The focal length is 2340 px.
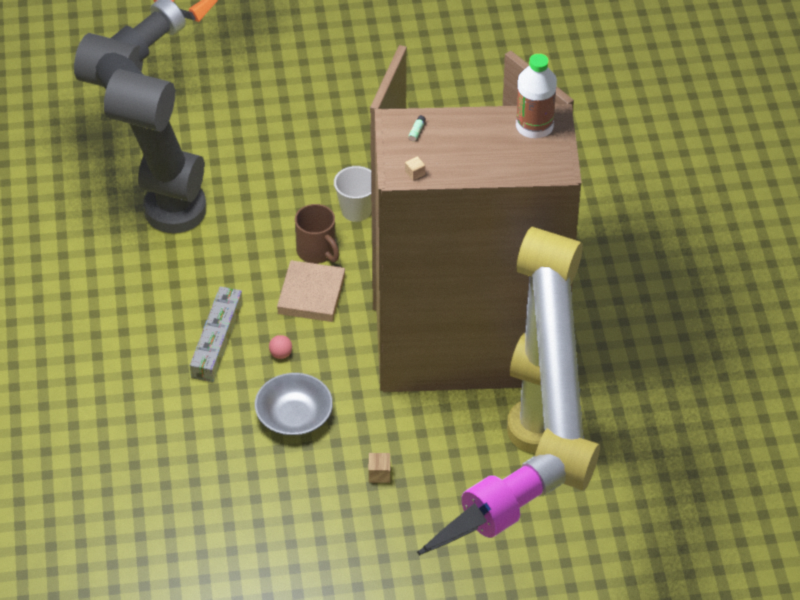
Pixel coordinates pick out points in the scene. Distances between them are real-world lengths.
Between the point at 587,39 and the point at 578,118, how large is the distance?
23.0cm

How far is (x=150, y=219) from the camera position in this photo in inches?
176.37

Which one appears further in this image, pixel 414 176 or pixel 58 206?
pixel 58 206

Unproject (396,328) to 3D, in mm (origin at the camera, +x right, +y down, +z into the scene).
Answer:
(-6, 50, 4101)

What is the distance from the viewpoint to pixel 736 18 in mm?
4876

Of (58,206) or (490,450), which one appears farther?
(58,206)

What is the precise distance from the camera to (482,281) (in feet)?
13.169

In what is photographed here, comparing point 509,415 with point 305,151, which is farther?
point 305,151

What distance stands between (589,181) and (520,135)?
68.8cm

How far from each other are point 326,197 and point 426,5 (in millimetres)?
581

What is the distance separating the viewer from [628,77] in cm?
476.2

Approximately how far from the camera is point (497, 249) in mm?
3952

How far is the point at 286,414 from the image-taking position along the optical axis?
420.0 cm

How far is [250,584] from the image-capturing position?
3.971m

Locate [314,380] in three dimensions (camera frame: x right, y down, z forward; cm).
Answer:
(-15.4, 14.5, 421.6)

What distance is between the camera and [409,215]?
3.878m

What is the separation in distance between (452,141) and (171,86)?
57.0 cm
